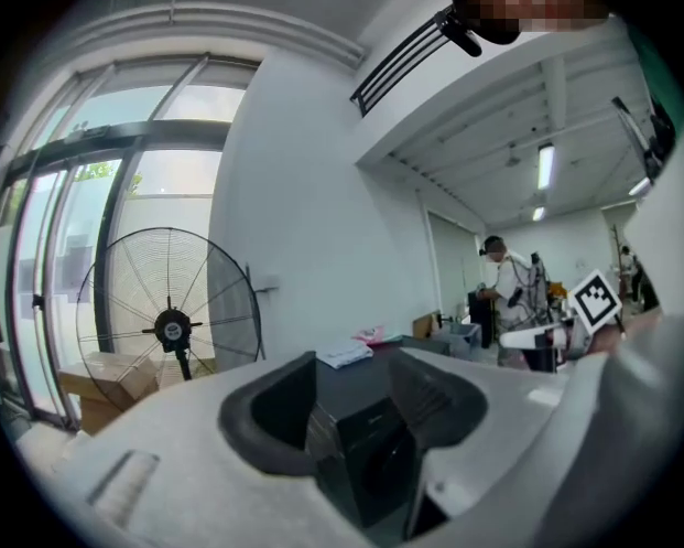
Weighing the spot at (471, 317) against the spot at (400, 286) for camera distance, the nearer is the spot at (400, 286).
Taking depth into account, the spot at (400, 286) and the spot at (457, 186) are 7.3 ft apart.
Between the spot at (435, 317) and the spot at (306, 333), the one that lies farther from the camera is the spot at (435, 317).
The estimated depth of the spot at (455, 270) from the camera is 9.4 ft.
